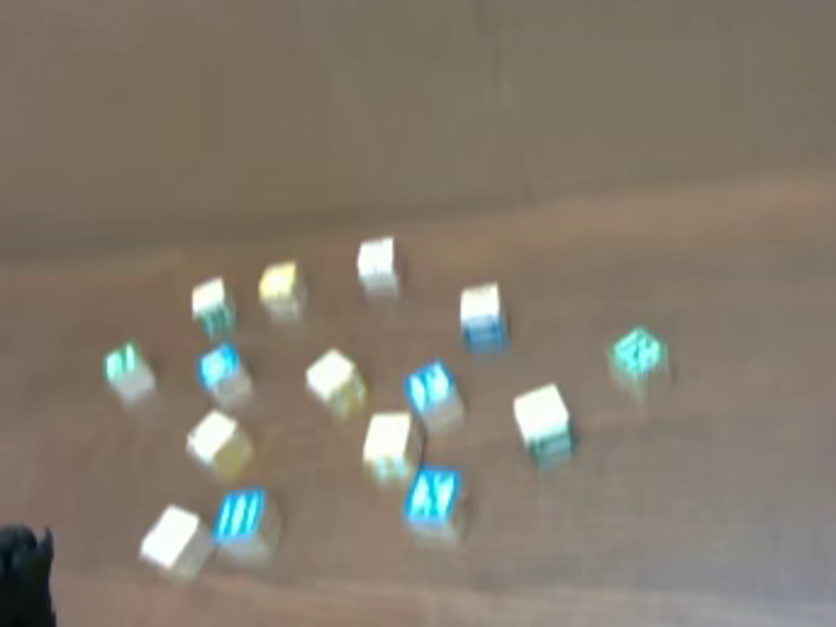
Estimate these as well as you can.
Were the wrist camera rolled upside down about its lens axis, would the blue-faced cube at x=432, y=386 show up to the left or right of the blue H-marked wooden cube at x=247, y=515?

Left

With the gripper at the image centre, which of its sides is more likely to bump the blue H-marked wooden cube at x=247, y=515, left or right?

Left

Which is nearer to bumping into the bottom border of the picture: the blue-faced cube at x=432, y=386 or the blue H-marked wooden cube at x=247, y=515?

The blue H-marked wooden cube

